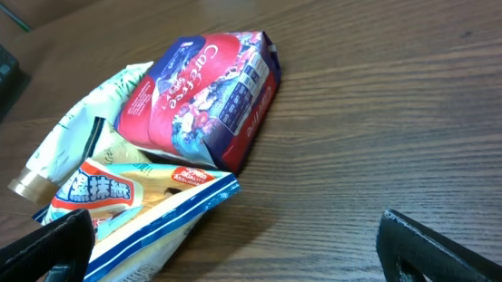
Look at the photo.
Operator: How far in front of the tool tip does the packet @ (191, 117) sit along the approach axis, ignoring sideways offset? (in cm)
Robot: 13.9 cm
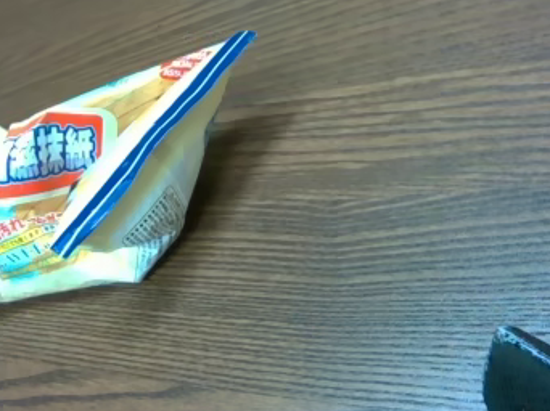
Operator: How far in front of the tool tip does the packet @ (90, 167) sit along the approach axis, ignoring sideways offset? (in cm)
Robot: 14.7 cm
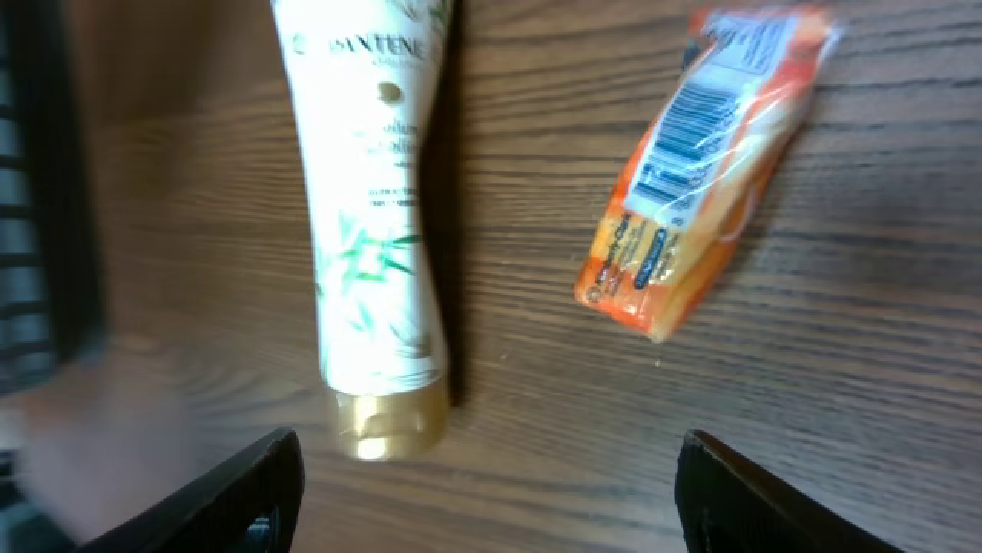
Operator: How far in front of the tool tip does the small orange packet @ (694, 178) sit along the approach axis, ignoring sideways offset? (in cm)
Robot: 2.8 cm
